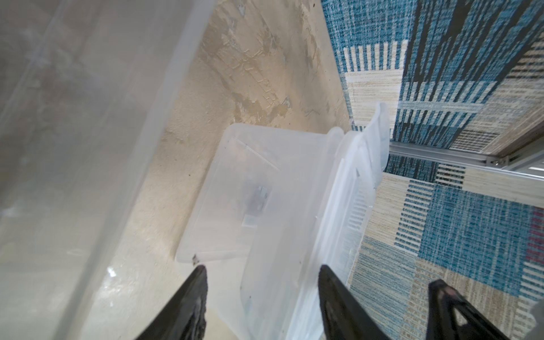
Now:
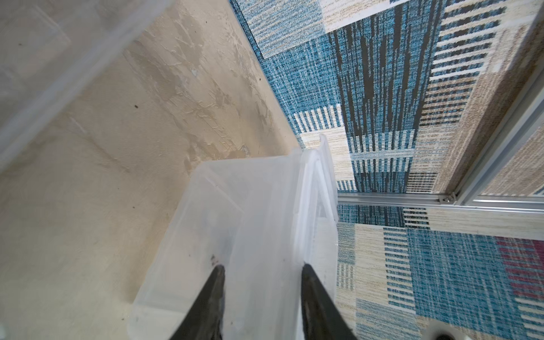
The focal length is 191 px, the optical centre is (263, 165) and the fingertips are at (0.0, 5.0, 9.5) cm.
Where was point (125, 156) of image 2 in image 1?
[179, 127]
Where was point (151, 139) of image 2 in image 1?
[200, 105]
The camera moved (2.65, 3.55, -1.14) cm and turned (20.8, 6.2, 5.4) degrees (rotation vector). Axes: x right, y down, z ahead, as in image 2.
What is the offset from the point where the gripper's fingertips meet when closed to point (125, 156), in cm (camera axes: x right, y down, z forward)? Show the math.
Match in image 1: (179, 127)
Lens distortion: small
With the camera's turn undone = (179, 127) rotated by (-20.8, -6.2, -5.4) degrees = (153, 207)
Parallax in y = 207 - 156 = 51 px
Pixels from centre = 207 - 165 = 42 px
Depth = (focal length · move down - pixels from centre · move ahead) / parallax = (191 · 3.55 - 42 · (-1.14)) / 51 = (678.05 - (-47.88)) / 51 = 725.93 / 51 = 14.2 cm
Right of the camera = (x - centre x) · depth / focal length = (125 - 263) · 14.2 / 191 = -10.3 cm
Down from the camera = (y - centre y) · depth / focal length = (156 - 165) · 14.2 / 191 = -0.7 cm
From the fingertips = (right, down, depth) - fingertips = (-10.3, -0.7, 14.2) - (0.0, 5.0, 9.5) = (-10.3, -5.7, 4.7) cm
Between the fingers? no
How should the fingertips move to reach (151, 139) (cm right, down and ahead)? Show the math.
Match in image 1: (200, 105)
Lens distortion: small
With the camera's turn undone = (200, 105) rotated by (-20.8, -6.2, -5.4) degrees = (177, 182)
Parallax in y = 182 - 139 = 43 px
Pixels from centre = 182 - 165 = 17 px
Depth = (focal length · move down - pixels from centre · move ahead) / parallax = (191 · 3.55 - 17 · (-1.14)) / 43 = (678.05 - (-19.38)) / 43 = 697.43 / 43 = 16.2 cm
Right of the camera ≈ -9.5 cm
Down from the camera ≈ -2.0 cm
From the fingertips = (right, down, depth) - fingertips = (-9.5, -2.0, 16.2) - (0.0, 5.0, 9.5) = (-9.5, -7.0, 6.7) cm
Between the fingers? no
